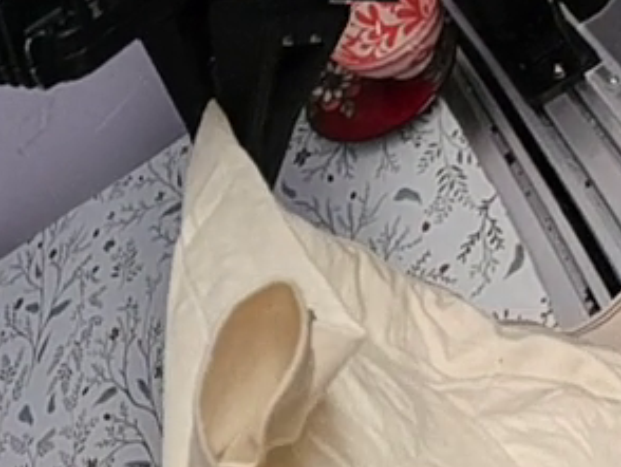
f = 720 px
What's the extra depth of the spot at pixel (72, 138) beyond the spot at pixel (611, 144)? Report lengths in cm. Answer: 37.2 centimeters
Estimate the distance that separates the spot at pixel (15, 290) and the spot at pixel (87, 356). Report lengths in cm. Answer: 20.6 centimeters
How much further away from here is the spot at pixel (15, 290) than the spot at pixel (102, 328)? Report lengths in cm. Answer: 13.3 centimeters
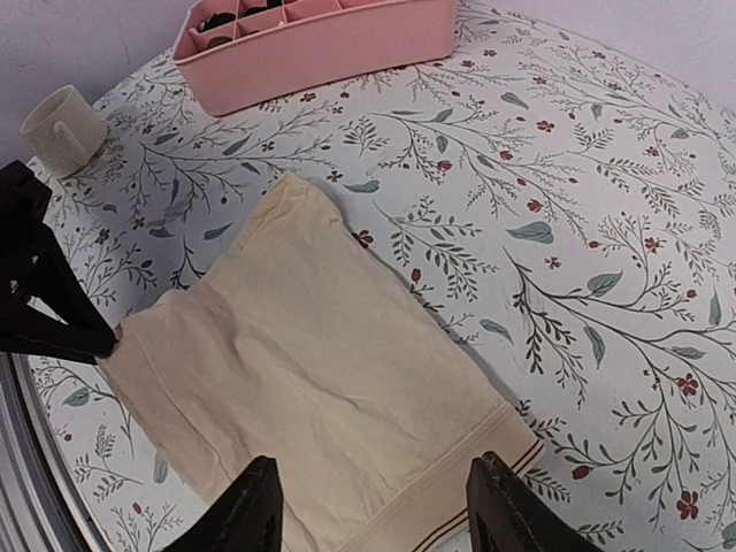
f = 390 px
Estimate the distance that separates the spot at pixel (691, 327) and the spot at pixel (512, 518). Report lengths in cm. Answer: 23.7 centimeters
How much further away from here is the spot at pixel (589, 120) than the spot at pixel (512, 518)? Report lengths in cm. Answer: 25.0 centimeters
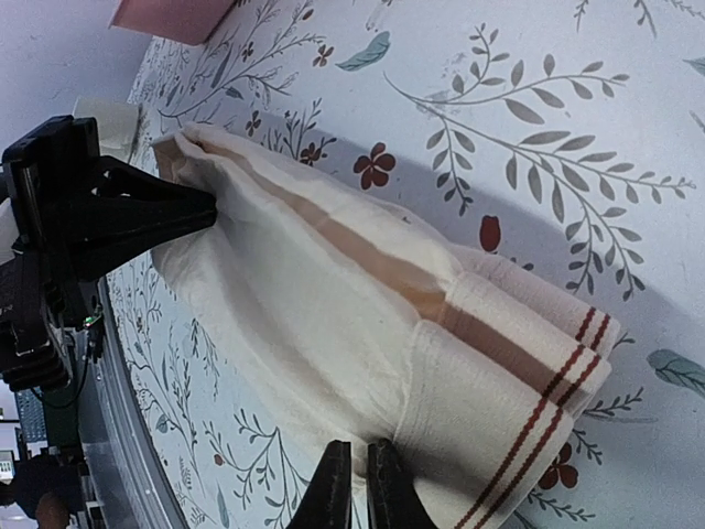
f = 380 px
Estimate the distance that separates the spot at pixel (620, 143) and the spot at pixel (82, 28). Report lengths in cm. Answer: 70.3 centimeters
